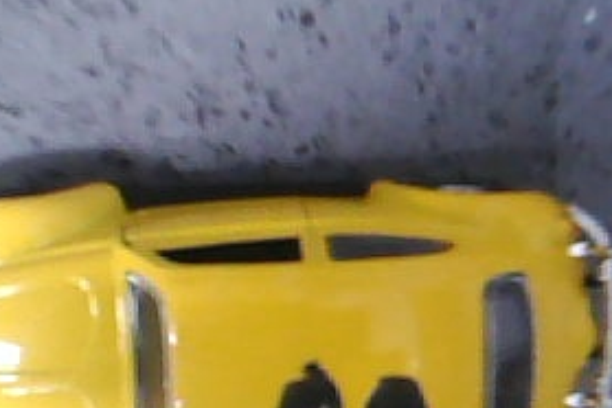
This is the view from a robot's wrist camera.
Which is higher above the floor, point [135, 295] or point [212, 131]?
point [135, 295]
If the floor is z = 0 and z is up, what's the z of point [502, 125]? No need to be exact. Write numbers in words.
zero centimetres
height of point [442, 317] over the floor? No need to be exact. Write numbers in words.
three centimetres
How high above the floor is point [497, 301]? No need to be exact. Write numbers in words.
three centimetres
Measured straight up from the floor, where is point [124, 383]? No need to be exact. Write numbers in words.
three centimetres
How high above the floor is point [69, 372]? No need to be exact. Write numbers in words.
three centimetres
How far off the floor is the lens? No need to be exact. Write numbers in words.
seventeen centimetres
